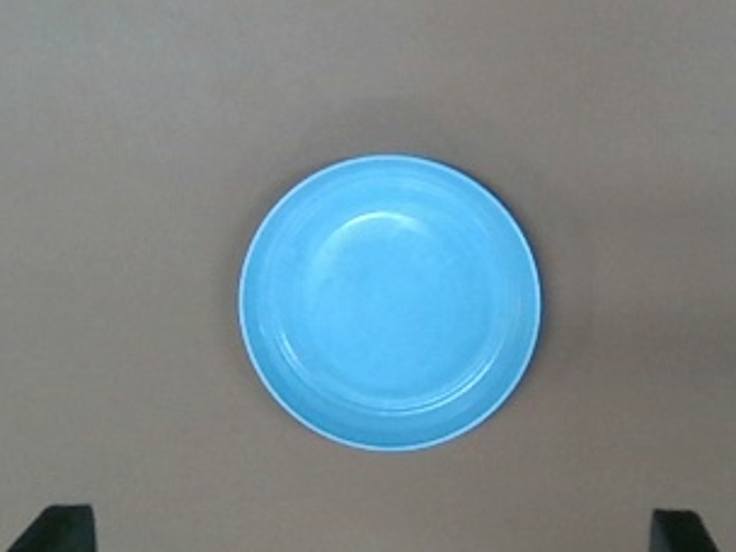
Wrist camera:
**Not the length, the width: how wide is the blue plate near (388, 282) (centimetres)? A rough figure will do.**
20

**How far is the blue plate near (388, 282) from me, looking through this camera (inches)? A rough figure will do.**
25

